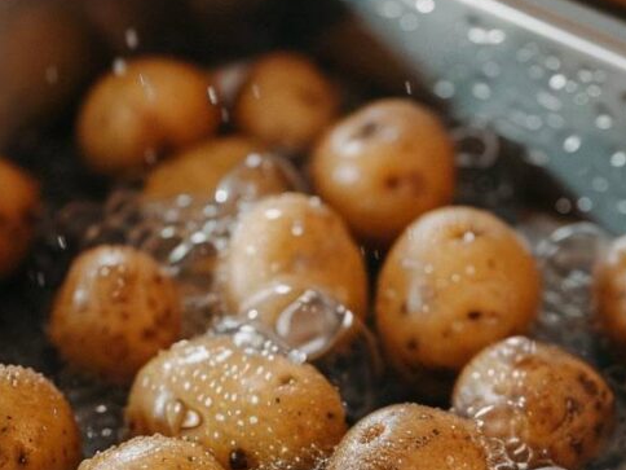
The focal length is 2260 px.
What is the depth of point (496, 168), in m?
0.786
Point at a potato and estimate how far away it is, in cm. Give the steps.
Pixel: (238, 407)
Endpoints: (136, 381), (342, 433)
Span in the image = √((342 − 136)² + (433 − 381)²) = 212 px
Real span ≈ 6.0 cm
Distance = focal length × real span ÷ span in the image = 2260 × 6.0 ÷ 212 = 64.0 cm
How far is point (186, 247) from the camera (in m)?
0.745
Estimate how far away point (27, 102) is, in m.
0.774
